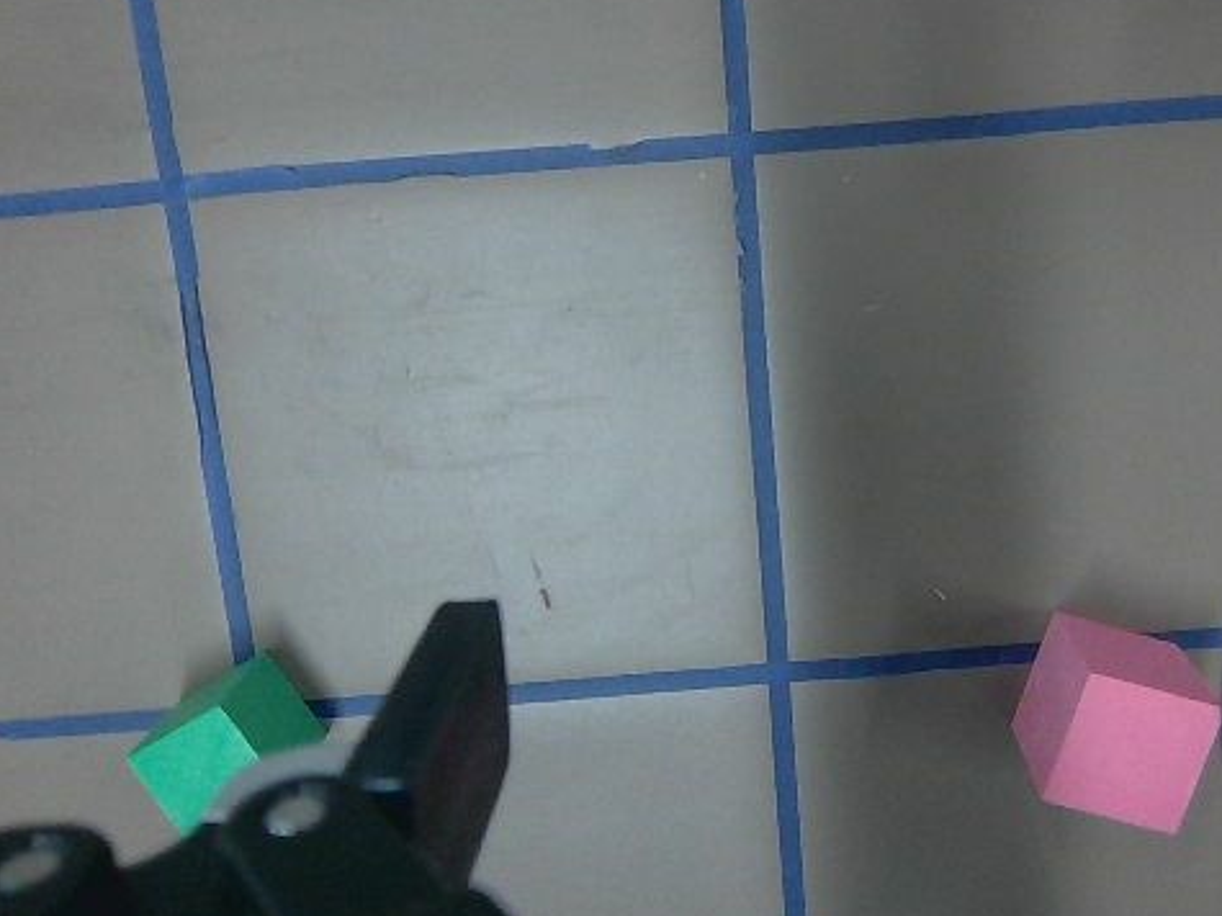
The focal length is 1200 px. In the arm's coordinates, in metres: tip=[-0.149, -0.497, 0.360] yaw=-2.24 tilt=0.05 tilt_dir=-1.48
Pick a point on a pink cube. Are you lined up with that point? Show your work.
Pink cube: at (1120, 716)
Going straight down, the gripper lands at: (790, 277)
Offset right in the image ≈ 0.128 m
Offset up in the image ≈ -0.175 m
Image right, in the arm's axes = (cos(yaw), sin(yaw)) = (cos(-2.24), sin(-2.24)) = (-0.620, -0.784)
Image up, in the arm's axes = (-sin(yaw), cos(yaw)) = (0.784, -0.620)
Move = offset right × image right + offset up × image up = 0.128 × (-0.620, -0.784) + (-0.175) × (0.784, -0.620) = (-0.217, 0.008) m
New position = tip + move = (-0.149, -0.497) + (-0.217, 0.008) = (-0.366, -0.489) m
Length of the move = √((-0.217)² + 0.008²) = 0.217 m
Lined up (within 0.02 m)? 0.217 ≥ 0.02, so no
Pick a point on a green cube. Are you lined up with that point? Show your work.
Green cube: at (250, 716)
Going straight down, the gripper lands at: (790, 277)
Offset right in the image ≈ -0.231 m
Offset up in the image ≈ -0.177 m
Image right, in the arm's axes = (cos(yaw), sin(yaw)) = (cos(-2.24), sin(-2.24)) = (-0.620, -0.784)
Image up, in the arm's axes = (-sin(yaw), cos(yaw)) = (0.784, -0.620)
Move = offset right × image right + offset up × image up = -0.231 × (-0.620, -0.784) + (-0.177) × (0.784, -0.620) = (0.004, 0.291) m
New position = tip + move = (-0.149, -0.497) + (0.004, 0.291) = (-0.145, -0.206) m
Length of the move = √(0.004² + 0.291²) = 0.291 m
Lined up (within 0.02 m)? 0.291 ≥ 0.02, so no
